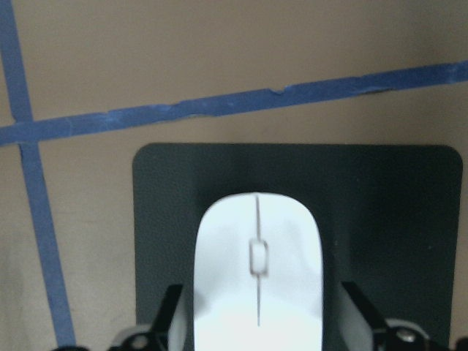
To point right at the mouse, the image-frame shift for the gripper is up.
